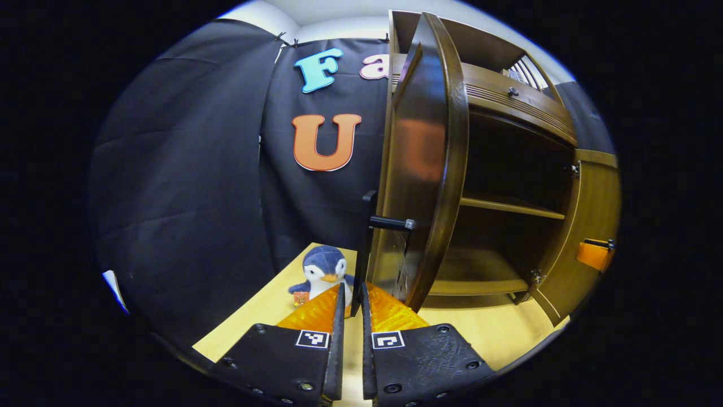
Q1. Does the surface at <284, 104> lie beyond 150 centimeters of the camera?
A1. no

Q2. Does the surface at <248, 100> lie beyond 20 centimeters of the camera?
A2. yes

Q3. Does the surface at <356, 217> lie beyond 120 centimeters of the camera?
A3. no

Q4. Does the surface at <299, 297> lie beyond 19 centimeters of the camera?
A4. yes

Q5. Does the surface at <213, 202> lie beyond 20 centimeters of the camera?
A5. yes

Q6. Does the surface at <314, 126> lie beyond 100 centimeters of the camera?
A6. no

